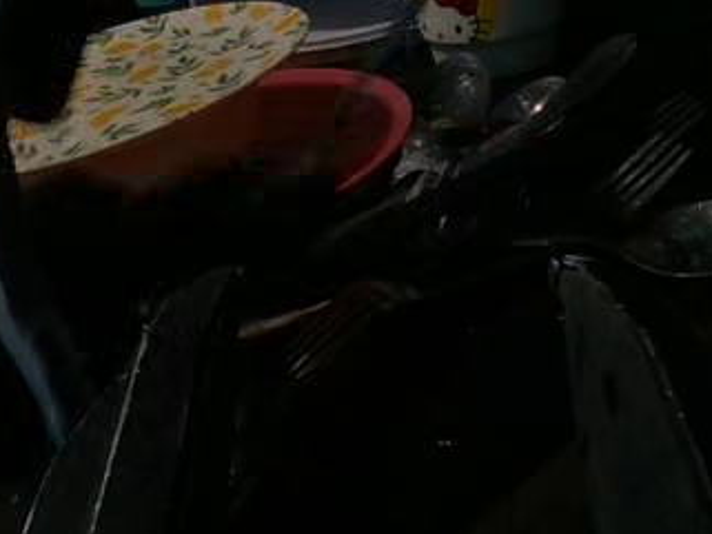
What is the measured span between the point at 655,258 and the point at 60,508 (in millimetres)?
264

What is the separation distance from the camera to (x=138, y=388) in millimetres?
83

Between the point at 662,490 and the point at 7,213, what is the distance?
0.442 feet

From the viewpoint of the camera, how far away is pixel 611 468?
93mm

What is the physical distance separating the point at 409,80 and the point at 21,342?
312 mm

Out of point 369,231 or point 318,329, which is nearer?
point 318,329

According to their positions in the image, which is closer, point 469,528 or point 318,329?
point 469,528

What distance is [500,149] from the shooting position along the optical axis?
362mm

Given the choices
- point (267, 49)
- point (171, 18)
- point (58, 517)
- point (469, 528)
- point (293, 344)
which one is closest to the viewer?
point (58, 517)

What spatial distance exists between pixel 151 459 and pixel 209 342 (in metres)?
0.016

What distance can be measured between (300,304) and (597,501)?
0.209 m

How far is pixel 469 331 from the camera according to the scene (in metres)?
0.290

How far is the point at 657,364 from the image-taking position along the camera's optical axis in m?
0.085

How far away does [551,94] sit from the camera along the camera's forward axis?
1.302 ft

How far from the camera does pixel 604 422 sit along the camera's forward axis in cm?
9.6

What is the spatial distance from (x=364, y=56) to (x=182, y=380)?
19.69 inches

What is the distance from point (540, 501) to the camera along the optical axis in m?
0.249

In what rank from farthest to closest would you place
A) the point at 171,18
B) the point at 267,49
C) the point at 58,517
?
the point at 171,18 → the point at 267,49 → the point at 58,517

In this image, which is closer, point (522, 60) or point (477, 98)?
point (477, 98)

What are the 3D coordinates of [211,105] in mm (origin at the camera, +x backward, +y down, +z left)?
(-346, -64, 57)

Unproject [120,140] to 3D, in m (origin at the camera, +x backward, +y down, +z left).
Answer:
(-0.334, -0.049, 0.089)

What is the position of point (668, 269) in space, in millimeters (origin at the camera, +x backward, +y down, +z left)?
(-302, 0, -104)

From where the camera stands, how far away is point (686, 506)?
75 mm
